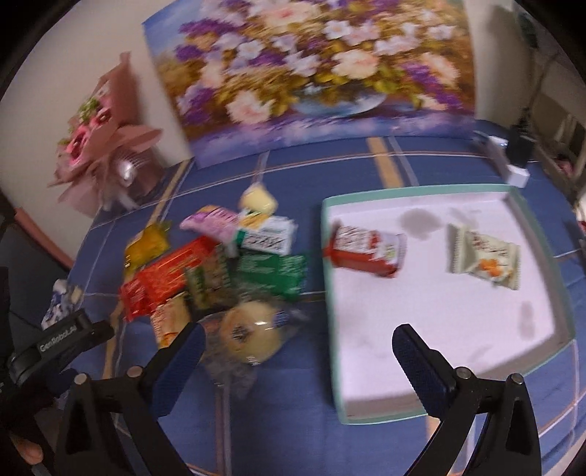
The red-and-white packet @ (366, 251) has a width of 0.04 metres.
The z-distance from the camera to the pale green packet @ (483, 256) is 0.17 metres.
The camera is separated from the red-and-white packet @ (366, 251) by 0.21 metres.
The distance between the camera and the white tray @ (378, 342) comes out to 0.19 metres.
